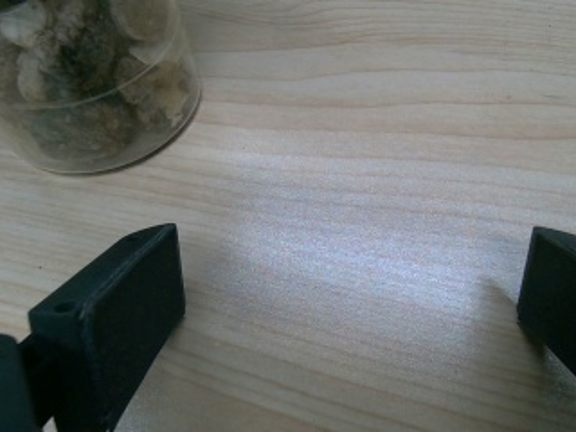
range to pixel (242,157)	12.2 cm.
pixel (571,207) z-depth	10.5 cm.
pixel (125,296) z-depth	6.6 cm.
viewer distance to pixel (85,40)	9.3 cm.
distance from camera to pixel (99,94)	10.2 cm.
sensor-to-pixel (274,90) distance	13.5 cm.
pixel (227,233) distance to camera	10.9 cm.
